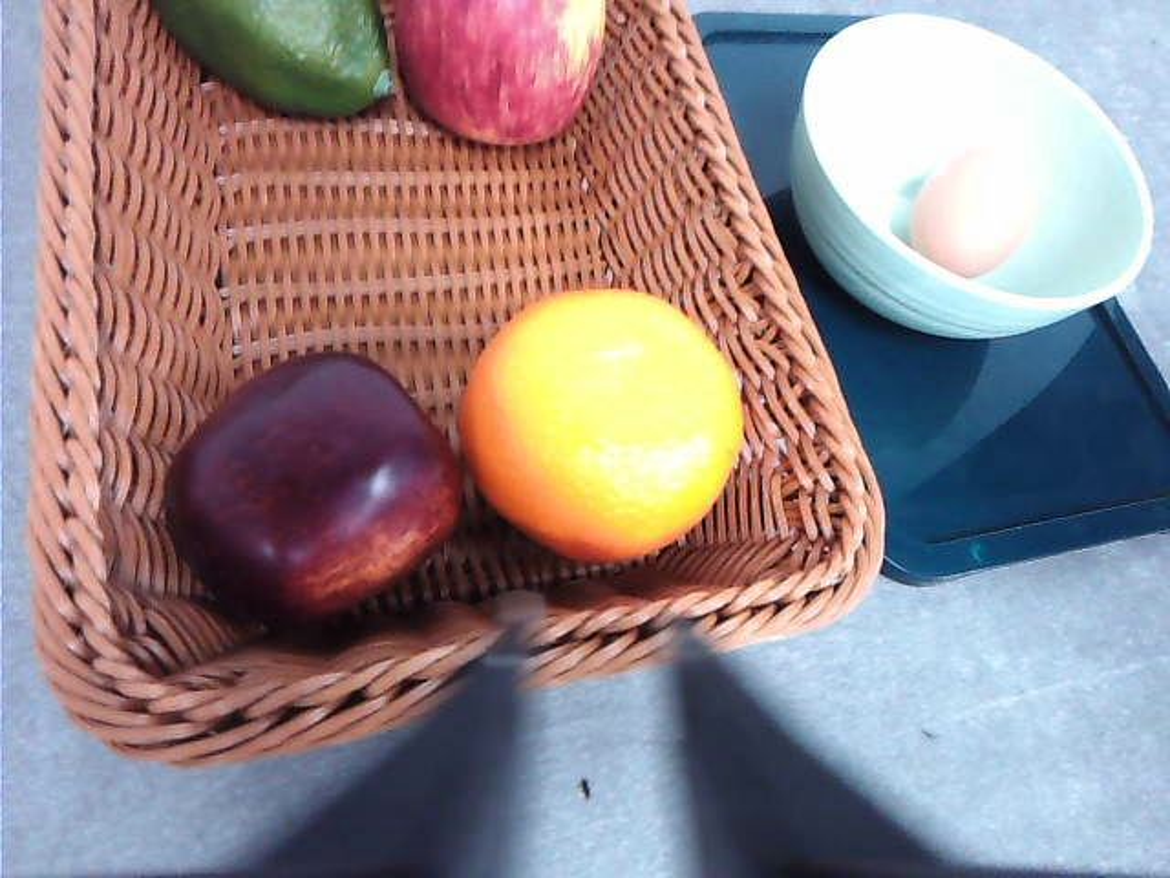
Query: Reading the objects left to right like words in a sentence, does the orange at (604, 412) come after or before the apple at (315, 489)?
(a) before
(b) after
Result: (b) after
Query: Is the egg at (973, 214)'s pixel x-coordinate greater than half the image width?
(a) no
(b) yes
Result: (b) yes
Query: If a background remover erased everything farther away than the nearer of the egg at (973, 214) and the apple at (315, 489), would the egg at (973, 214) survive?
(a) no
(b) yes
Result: (a) no
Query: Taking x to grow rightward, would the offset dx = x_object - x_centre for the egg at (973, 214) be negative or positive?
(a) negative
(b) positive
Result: (b) positive
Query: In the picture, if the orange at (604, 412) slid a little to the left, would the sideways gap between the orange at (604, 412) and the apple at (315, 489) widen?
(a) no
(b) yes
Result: (a) no
